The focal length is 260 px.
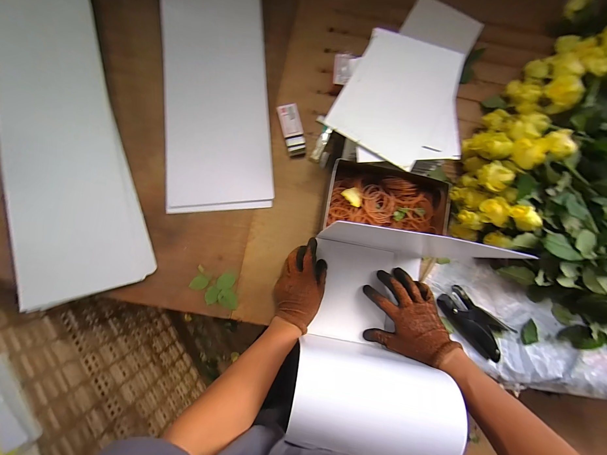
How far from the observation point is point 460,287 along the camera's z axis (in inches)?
19.61

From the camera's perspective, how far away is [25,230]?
1.614 feet

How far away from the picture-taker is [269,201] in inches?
20.46

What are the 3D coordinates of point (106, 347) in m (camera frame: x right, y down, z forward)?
(-0.602, 0.367, 0.781)

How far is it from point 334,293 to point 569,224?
16.88 inches

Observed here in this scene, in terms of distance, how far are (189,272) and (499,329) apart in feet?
2.053

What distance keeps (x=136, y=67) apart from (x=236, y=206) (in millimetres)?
368

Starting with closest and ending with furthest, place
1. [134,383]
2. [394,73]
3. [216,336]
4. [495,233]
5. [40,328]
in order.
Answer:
1. [394,73]
2. [495,233]
3. [40,328]
4. [134,383]
5. [216,336]

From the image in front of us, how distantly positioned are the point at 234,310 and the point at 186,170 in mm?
299

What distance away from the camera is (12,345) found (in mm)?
596

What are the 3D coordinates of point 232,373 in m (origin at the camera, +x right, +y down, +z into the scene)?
(-0.096, 0.198, 0.345)

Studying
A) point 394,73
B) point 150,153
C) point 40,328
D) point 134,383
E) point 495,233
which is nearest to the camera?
point 394,73

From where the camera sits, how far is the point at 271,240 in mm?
515

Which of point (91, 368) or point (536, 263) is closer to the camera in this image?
point (536, 263)

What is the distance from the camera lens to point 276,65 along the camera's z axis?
562 millimetres

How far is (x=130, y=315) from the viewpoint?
3.528 feet

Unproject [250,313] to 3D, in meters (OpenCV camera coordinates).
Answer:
(-0.104, 0.170, 0.505)

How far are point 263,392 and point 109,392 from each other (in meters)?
0.674

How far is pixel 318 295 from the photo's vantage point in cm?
46.2

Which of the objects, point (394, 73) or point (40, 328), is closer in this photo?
point (394, 73)

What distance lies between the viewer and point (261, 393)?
1.172 feet

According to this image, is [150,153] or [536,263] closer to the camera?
[536,263]

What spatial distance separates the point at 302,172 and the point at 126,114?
1.222ft
